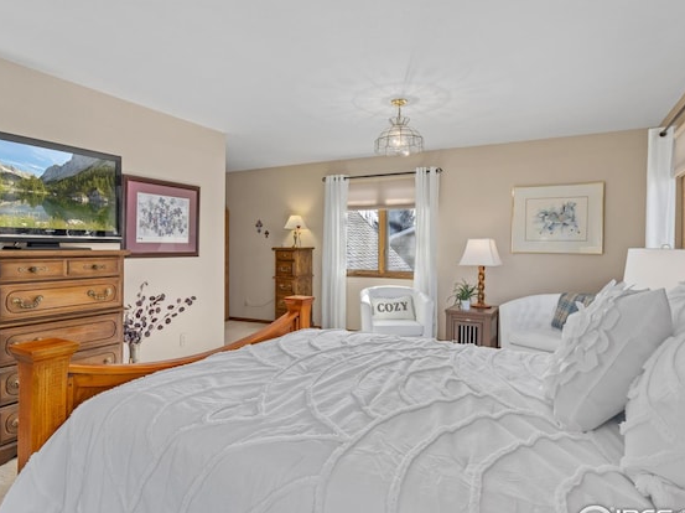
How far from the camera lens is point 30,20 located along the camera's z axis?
233 centimetres

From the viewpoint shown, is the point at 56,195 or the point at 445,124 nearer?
the point at 56,195

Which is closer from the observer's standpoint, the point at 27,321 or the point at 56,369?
the point at 56,369

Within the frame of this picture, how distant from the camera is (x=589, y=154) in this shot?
4703 mm

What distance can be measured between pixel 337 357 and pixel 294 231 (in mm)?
4647

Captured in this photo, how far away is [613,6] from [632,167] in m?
2.81

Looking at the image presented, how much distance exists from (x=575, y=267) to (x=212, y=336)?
13.1ft

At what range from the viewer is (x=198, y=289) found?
175 inches

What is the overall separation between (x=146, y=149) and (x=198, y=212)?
2.65 ft

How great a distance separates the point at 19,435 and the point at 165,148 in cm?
313

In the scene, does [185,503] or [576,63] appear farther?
[576,63]

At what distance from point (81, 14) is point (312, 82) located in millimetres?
1496

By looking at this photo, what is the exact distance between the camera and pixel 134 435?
3.83 feet

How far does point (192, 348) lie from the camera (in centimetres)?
437

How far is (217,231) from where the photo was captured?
4.65 meters

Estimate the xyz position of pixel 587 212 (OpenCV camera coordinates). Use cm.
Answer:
(261, -47, 471)

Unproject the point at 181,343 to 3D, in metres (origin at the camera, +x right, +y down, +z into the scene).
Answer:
(-1.59, 0.86, 4.24)

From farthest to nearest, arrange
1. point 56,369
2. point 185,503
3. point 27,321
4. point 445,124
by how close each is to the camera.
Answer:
point 445,124
point 27,321
point 56,369
point 185,503

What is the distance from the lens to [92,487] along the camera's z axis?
1167mm

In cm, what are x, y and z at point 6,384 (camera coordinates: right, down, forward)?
(-190, 73, 241)

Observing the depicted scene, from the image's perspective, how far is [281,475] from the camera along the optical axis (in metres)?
0.96

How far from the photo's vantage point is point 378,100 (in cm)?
361

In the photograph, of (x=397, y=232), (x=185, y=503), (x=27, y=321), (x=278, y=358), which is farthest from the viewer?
(x=397, y=232)
